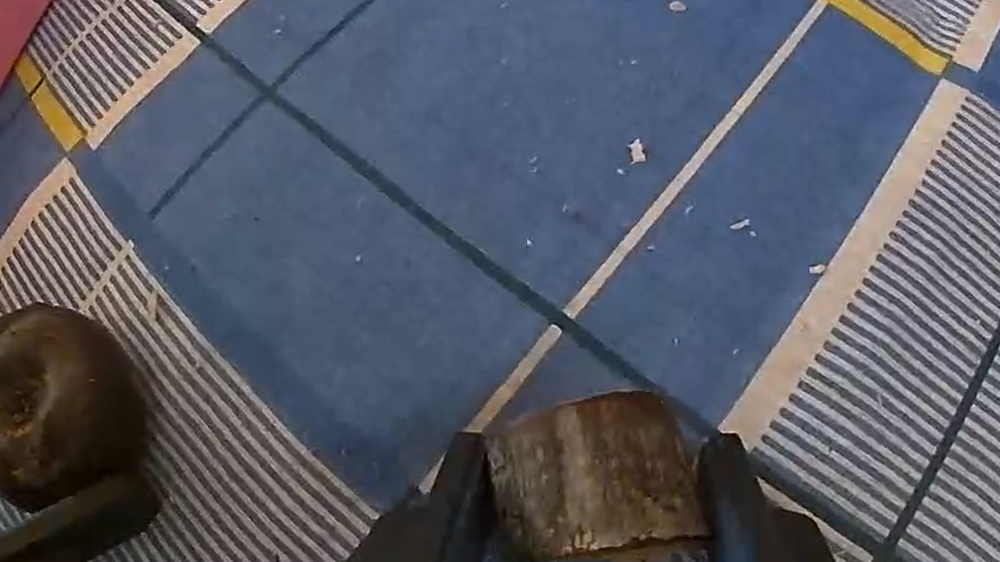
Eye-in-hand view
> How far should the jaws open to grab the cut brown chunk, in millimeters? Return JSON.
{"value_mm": 33}
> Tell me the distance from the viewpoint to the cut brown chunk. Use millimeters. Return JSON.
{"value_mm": 99}
